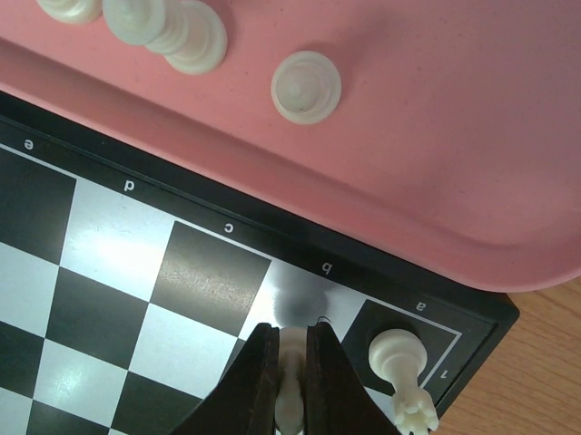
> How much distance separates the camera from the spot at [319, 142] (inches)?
4.3
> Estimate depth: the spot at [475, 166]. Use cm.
10.7
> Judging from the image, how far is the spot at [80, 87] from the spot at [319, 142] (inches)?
2.9
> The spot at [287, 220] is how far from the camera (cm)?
10.5
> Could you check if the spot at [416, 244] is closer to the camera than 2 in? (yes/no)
No
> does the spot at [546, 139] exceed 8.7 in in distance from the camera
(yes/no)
No
